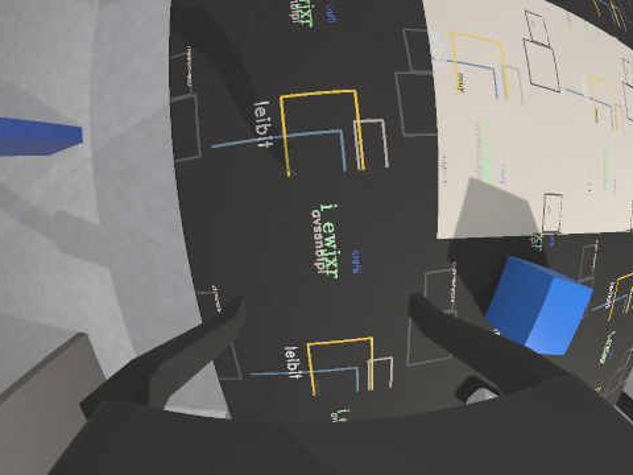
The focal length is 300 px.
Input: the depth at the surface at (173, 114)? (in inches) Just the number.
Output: 6.6
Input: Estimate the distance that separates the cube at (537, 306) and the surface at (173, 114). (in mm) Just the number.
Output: 266
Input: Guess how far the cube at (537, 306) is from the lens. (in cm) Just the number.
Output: 14.6
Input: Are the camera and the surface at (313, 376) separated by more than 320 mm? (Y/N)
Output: N
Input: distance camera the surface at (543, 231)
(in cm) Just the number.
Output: 18.5
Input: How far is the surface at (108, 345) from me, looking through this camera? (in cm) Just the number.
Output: 120.1
